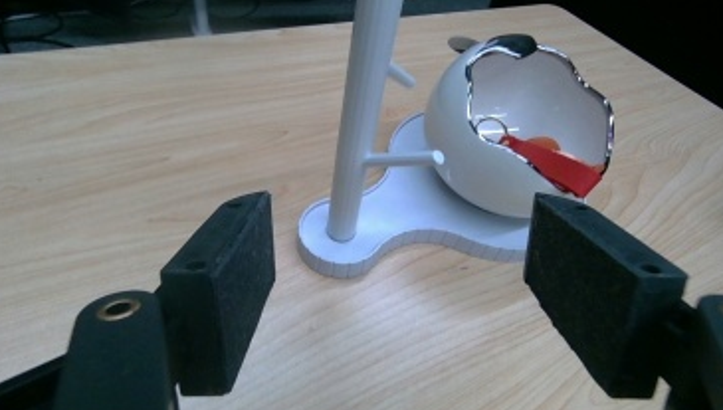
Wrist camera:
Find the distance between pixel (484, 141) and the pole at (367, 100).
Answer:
Straight-line distance, pixel (484, 141) to the pole at (367, 100): 0.089 m.
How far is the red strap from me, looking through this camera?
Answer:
The picture puts the red strap at a depth of 0.265 m.
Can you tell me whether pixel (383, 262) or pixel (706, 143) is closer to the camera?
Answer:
For pixel (383, 262) versus pixel (706, 143), closer to the camera is pixel (383, 262).
